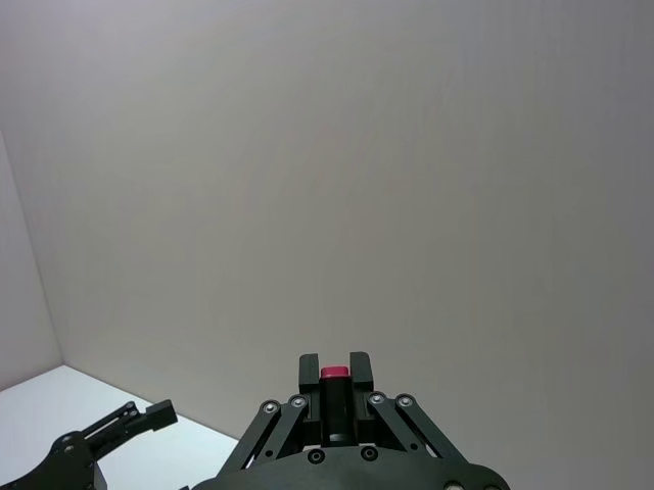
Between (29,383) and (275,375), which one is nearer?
(275,375)

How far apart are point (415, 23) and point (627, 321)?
0.792ft

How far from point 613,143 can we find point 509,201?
67mm

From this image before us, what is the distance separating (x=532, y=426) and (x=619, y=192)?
18.7cm

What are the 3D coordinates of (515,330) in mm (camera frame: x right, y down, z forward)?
(142, 63, 296)

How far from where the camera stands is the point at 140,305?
60.9cm

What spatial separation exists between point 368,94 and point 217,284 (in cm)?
29.3

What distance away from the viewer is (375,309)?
368 mm

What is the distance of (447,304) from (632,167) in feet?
0.505

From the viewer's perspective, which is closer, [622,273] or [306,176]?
[622,273]

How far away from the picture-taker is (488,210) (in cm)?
28.5

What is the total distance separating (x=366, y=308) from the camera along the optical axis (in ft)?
1.225

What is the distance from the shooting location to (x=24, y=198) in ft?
2.523

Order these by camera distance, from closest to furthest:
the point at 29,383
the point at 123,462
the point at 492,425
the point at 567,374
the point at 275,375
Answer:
the point at 567,374 < the point at 492,425 < the point at 275,375 < the point at 123,462 < the point at 29,383

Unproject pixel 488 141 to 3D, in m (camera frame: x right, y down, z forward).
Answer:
(0.112, -0.071, 0.272)

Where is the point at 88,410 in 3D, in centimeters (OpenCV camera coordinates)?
(-38.8, 27.4, 65.9)

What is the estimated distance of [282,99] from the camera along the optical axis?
1.206ft

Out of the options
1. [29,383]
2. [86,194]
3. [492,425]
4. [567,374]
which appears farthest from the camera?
[29,383]

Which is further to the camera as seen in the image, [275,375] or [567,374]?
[275,375]

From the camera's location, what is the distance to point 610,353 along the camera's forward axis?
262mm

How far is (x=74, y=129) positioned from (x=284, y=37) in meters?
0.417

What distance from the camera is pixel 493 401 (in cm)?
32.2

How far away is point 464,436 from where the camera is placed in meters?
0.348
